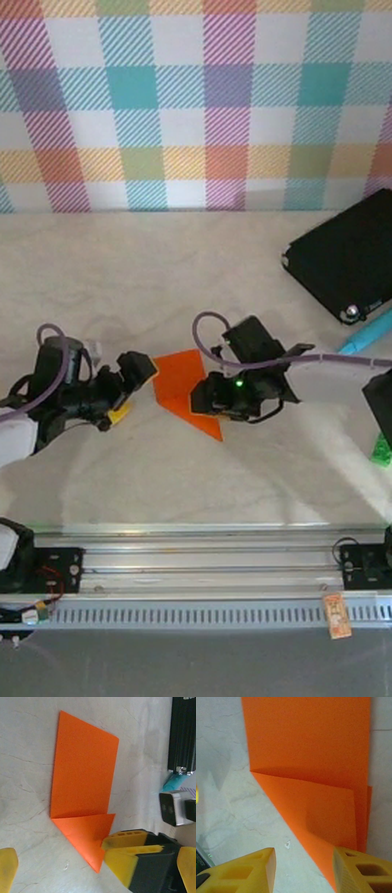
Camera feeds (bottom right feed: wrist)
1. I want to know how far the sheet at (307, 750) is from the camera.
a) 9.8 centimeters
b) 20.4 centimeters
a
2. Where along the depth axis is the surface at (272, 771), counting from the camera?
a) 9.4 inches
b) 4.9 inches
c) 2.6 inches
b
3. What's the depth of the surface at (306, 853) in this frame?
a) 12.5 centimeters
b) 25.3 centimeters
a
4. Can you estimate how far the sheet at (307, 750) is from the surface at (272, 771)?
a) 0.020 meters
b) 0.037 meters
b
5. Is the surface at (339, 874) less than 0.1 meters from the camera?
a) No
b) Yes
b
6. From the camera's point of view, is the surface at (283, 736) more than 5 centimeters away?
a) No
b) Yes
b
